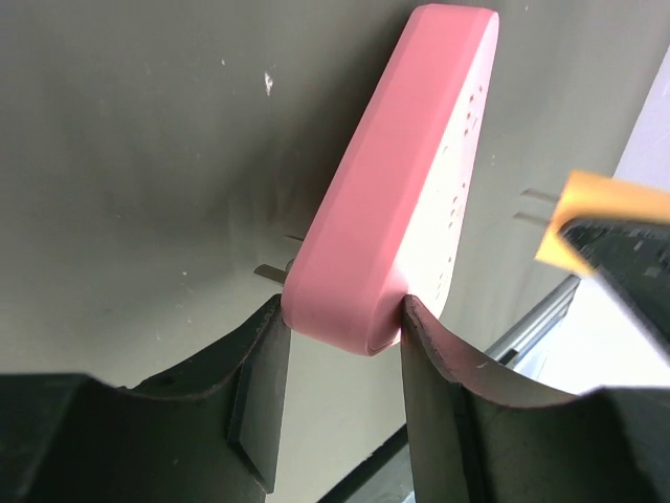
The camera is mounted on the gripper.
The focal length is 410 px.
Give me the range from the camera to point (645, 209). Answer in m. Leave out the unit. 0.169
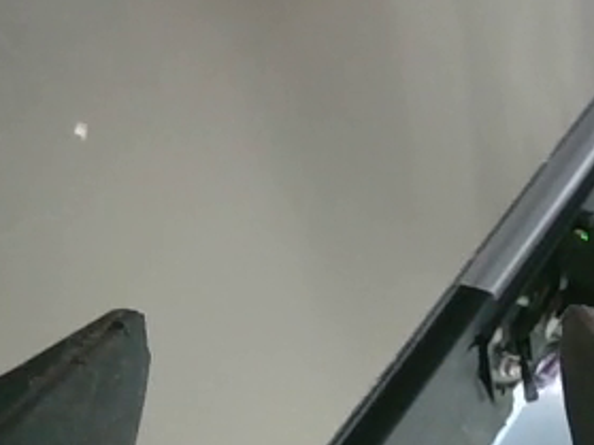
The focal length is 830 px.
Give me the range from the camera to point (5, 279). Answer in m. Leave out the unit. 0.198
